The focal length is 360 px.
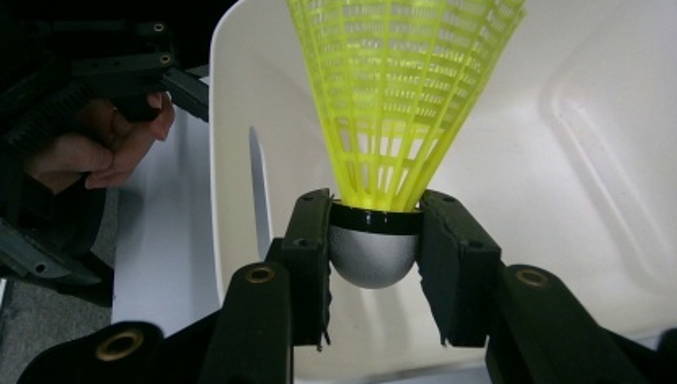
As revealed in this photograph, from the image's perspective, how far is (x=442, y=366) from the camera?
8.3cm

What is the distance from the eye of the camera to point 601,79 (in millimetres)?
255

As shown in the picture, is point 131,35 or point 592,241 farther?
point 592,241

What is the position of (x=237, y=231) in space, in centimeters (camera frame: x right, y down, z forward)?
(-3.9, 1.5, 13.8)

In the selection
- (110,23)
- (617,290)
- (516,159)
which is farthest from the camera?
(516,159)

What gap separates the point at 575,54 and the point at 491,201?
4.82 inches

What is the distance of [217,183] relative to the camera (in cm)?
13.2

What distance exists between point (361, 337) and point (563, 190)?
0.180m

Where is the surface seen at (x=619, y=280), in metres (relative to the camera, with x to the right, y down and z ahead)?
(0.183, 0.057, 0.229)

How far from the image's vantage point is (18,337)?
102.7 centimetres

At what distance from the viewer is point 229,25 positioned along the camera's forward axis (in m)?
0.172

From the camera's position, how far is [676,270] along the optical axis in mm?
223

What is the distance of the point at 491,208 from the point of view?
0.854 ft

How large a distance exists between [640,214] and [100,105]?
0.369 m

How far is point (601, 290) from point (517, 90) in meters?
0.156

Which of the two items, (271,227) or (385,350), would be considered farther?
(385,350)

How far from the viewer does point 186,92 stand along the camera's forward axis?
184mm

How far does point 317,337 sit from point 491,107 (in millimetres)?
269

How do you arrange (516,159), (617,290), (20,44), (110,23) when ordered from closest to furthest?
(20,44) < (110,23) < (617,290) < (516,159)

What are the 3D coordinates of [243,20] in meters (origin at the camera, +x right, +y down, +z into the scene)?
(-0.048, -0.087, 0.178)

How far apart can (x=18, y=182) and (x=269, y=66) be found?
13.6cm

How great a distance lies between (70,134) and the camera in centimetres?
19.5

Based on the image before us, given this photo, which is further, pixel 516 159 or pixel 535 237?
pixel 516 159
